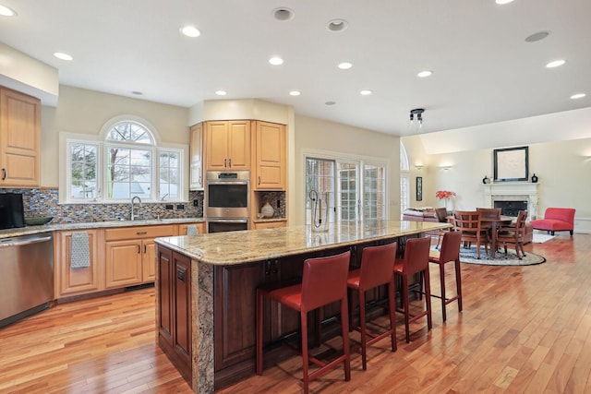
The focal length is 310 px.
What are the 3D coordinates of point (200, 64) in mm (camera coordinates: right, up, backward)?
(-1049, 1474, -3441)

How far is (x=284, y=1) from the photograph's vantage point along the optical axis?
92.3 inches

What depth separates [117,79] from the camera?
3877mm

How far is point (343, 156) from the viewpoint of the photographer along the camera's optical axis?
6.39 meters

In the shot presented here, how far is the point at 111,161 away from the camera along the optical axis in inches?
177

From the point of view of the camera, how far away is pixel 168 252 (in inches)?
94.3

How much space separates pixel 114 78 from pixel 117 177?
1412mm

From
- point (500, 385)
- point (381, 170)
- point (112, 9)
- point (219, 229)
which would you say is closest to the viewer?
point (500, 385)

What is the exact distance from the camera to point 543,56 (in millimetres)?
3312

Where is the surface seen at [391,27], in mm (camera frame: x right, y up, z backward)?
(833, 1481, -2707)

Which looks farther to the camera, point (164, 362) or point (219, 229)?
point (219, 229)

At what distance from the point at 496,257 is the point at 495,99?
3043mm

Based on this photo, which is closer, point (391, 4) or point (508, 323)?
point (391, 4)

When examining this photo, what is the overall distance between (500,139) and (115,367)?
1221 centimetres

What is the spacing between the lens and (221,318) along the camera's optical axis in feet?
6.74

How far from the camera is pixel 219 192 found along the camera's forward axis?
15.6 ft

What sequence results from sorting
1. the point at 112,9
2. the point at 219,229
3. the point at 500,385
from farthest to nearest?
the point at 219,229
the point at 112,9
the point at 500,385

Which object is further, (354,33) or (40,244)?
(40,244)

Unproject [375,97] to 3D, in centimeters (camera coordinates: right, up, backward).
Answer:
(120, 150, -467)

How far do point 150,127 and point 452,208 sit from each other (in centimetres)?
1122

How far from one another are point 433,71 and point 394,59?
656 mm

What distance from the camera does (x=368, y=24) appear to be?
8.75ft

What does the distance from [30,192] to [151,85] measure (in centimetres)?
198
